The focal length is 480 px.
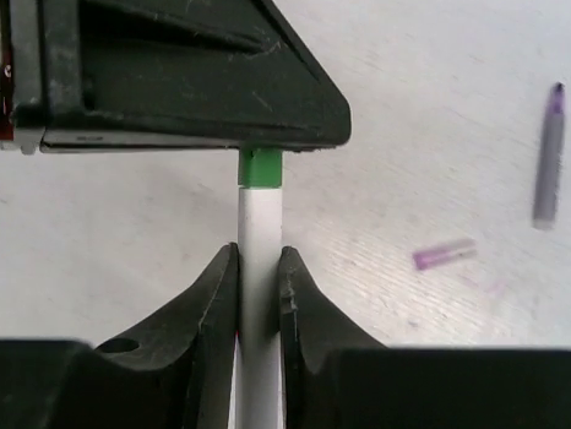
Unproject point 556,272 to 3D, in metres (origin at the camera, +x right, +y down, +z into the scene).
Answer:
(0.180, 0.039, 0.318)

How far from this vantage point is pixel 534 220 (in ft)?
1.06

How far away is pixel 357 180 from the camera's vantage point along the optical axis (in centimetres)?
33.5

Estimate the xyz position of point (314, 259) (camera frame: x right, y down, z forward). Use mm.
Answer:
(19, 30, 327)

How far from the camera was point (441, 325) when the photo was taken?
315mm

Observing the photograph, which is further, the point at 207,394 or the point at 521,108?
the point at 521,108

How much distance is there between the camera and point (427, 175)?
1.093 ft

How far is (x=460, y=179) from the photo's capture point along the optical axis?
332 millimetres

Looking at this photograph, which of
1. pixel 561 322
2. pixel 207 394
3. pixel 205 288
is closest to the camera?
pixel 207 394

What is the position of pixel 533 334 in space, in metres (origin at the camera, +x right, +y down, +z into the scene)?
(0.161, 0.077, 0.312)

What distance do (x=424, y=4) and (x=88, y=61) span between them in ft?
1.07

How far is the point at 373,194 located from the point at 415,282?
66 mm

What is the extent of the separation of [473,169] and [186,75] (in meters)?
0.28

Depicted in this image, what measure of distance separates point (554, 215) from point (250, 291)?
0.861 ft

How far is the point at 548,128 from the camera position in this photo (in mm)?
331

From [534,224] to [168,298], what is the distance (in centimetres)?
25.3

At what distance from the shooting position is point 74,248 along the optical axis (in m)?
0.34

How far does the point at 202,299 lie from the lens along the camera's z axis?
10.1 cm

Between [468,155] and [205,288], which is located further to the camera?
[468,155]

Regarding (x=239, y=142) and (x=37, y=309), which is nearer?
(x=239, y=142)

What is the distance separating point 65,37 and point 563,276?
1.091 ft

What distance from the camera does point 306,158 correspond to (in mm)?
339

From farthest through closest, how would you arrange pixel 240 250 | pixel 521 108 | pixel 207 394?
pixel 521 108 → pixel 240 250 → pixel 207 394
